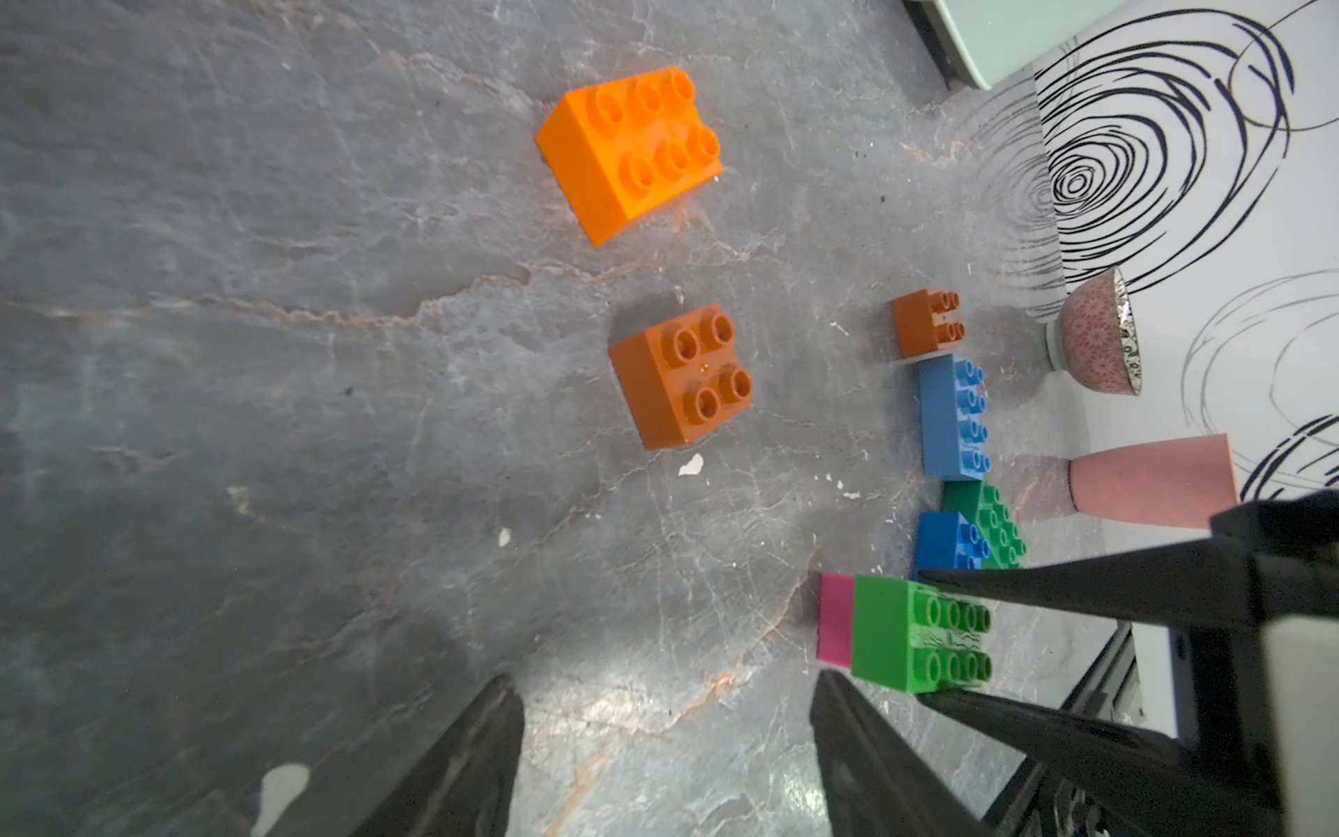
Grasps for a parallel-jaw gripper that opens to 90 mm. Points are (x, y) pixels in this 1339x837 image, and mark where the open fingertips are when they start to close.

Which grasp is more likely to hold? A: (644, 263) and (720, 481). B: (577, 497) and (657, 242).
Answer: A

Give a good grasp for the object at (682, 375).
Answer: [[615, 269], [720, 480]]

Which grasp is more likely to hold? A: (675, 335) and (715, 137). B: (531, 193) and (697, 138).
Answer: B

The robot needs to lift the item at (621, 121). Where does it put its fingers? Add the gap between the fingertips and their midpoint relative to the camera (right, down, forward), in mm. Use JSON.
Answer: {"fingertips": [[580, 66], [672, 250]], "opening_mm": 55, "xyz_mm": [-11, -76, 145]}

